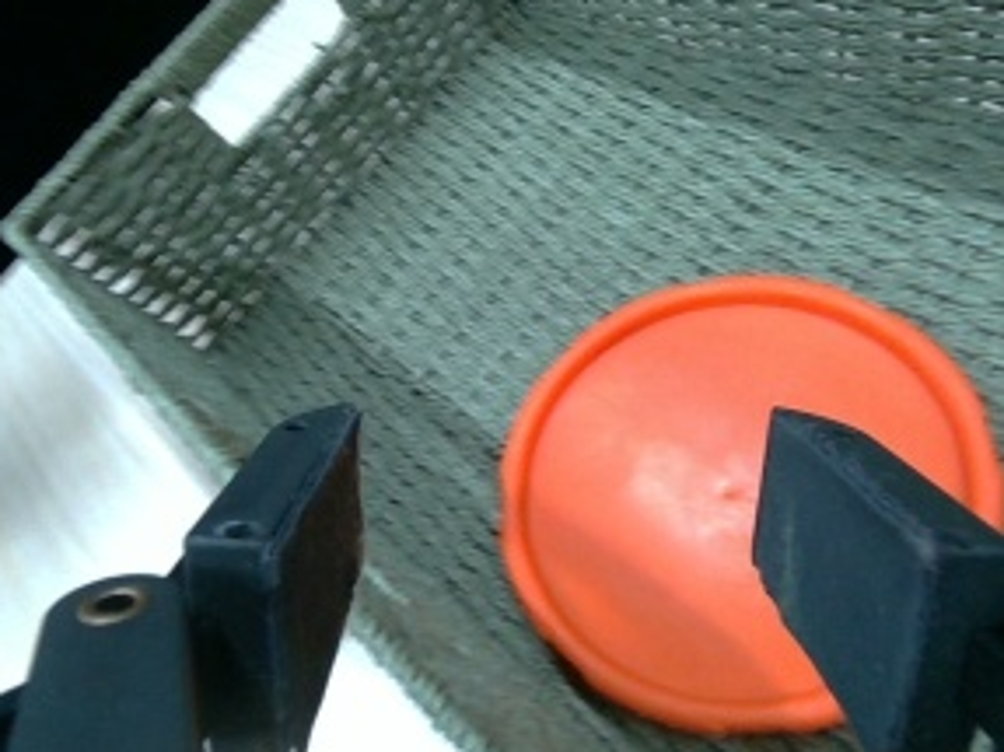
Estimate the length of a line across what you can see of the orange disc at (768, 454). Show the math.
Physical span ≈ 14.6 cm
Edges: (585, 674), (888, 312)
Apparent span = √((888 - 585)² + (674 - 312)²) = 472 px
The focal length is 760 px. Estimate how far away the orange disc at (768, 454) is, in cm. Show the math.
Depth = focal length · physical span / apparent span = 760 · 14.6 / 472 = 23.5 cm
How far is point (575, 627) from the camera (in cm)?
24.0
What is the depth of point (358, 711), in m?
0.28
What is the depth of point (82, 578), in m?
0.37
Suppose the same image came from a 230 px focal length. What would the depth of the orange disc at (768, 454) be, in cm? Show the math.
Depth = focal length · physical span / apparent span = 230 · 14.6 / 472 = 7.1 cm
